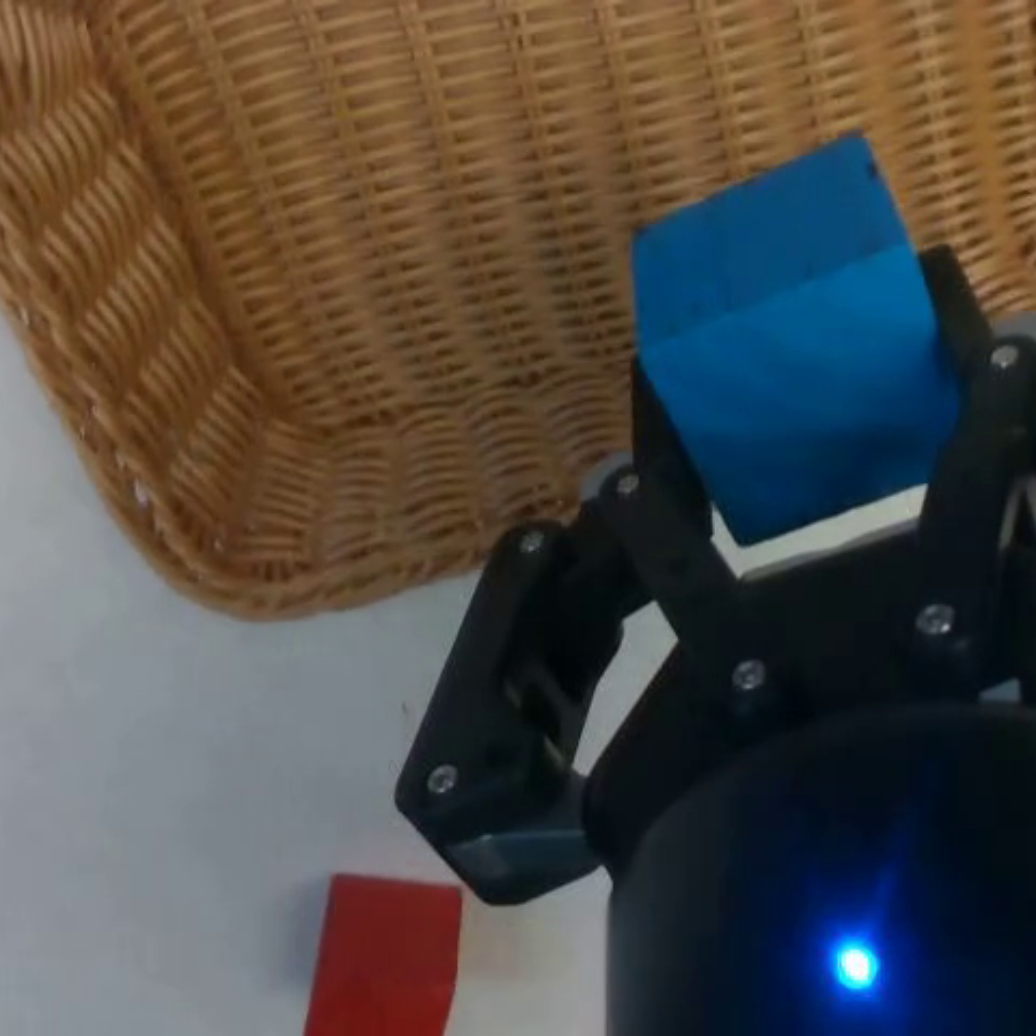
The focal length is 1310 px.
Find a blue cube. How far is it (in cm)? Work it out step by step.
Pixel: (799, 393)
Endpoints: (663, 407), (926, 292)
Size in the image = √((926 − 663)² + (407 − 292)²) = 287 px
Real size ≈ 4.2 cm
Distance = focal length × real size / size in the image = 1310 × 4.2 / 287 = 19.2 cm
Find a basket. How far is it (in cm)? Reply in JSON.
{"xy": [150, 367], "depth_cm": 34.8}
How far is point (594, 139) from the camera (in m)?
0.353
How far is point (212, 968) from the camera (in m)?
0.521
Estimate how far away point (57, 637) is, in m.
0.438
